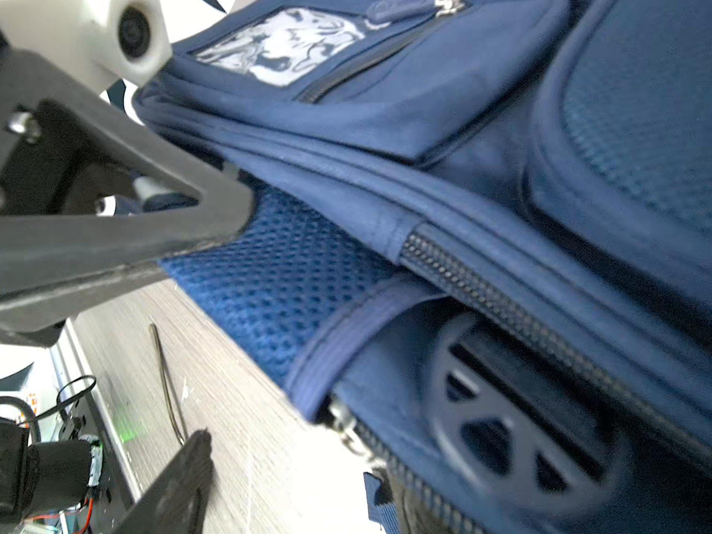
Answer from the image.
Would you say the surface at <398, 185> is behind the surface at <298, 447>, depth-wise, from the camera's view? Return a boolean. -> False
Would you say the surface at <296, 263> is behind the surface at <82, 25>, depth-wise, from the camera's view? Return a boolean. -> False
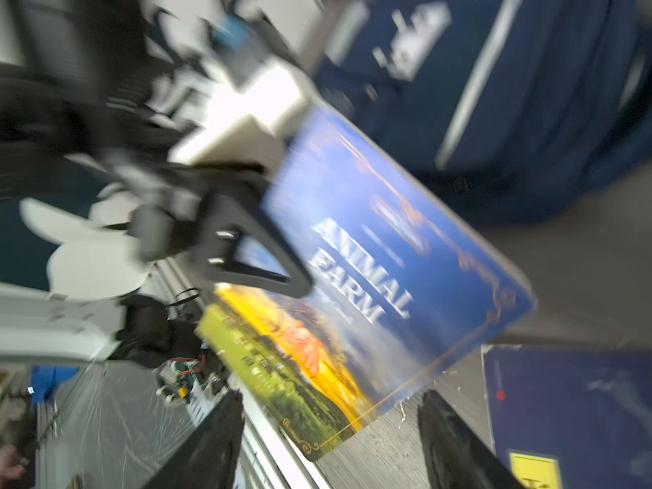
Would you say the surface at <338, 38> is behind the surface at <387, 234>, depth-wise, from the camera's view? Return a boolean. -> True
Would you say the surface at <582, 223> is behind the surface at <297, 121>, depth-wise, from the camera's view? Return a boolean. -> True
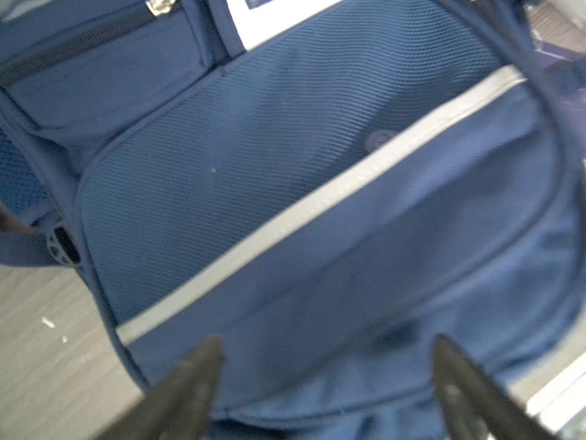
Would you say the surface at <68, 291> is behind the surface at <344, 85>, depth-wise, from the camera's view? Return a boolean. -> True
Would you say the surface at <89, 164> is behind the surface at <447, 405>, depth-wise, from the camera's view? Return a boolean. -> True
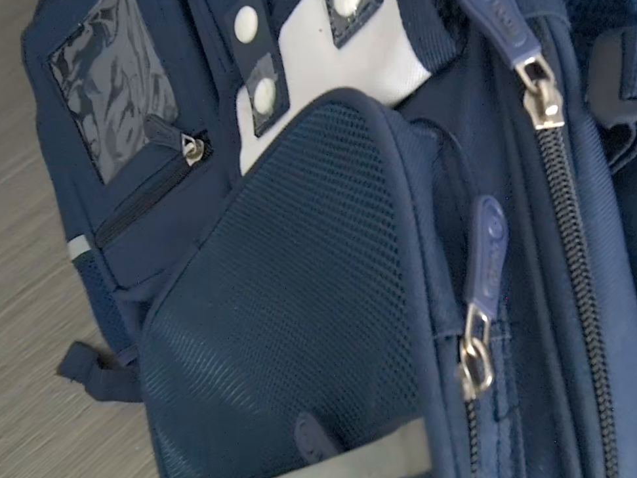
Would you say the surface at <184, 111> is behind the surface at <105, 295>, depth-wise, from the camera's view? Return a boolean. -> False
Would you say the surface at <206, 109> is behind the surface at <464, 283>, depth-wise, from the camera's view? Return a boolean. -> True
